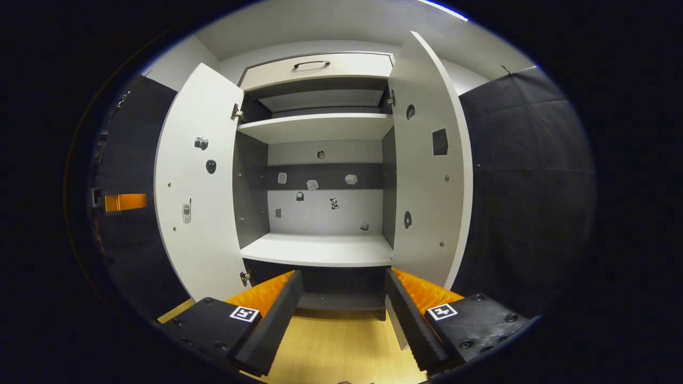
**Question:** What's the distance from my viewpoint to the surface at (318, 210)?
**Answer:** About 25.4 cm

**Question:** What's the distance from my viewpoint to the surface at (333, 176)?
**Answer:** About 24.8 cm

**Question:** Roughly how far is the surface at (333, 176) from the surface at (318, 210) in the actual scene?
**Answer:** About 6.1 cm

